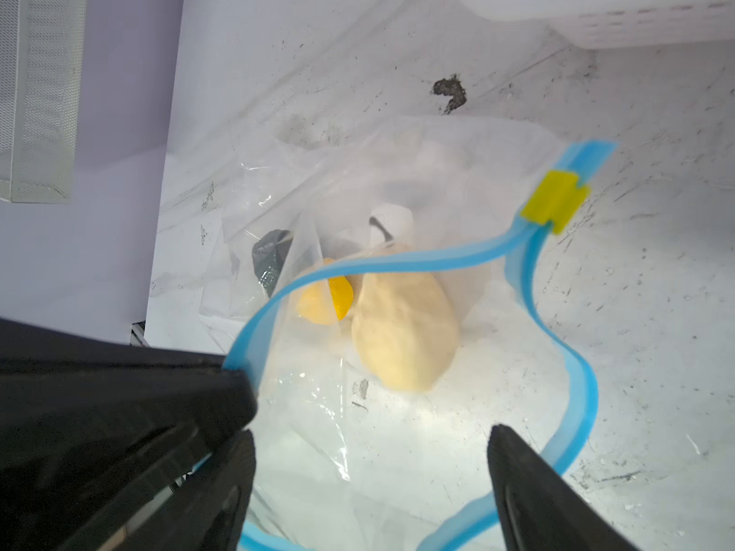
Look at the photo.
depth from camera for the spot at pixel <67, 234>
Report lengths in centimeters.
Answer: Approximately 51.9 cm.
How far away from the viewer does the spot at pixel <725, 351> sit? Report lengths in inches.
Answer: It's 6.1 in away.
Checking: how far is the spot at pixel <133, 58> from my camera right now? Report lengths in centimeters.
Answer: 50.7 cm.
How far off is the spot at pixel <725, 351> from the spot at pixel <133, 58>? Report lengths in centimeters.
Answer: Roughly 76.7 cm.
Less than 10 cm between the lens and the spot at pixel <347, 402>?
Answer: no
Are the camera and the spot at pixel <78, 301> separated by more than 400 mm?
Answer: yes
